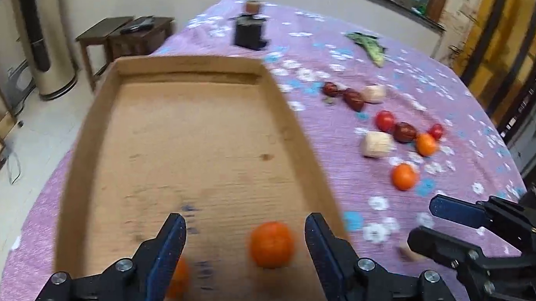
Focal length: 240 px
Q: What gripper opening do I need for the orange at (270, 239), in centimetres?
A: 3.1
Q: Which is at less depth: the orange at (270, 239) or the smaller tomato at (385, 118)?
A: orange
